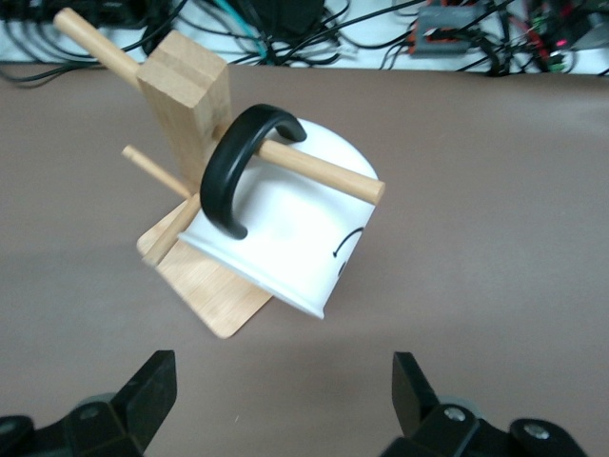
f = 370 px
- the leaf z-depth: not in view
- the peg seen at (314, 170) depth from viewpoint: 149 mm
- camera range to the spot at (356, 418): 435 mm
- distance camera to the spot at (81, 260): 433 mm
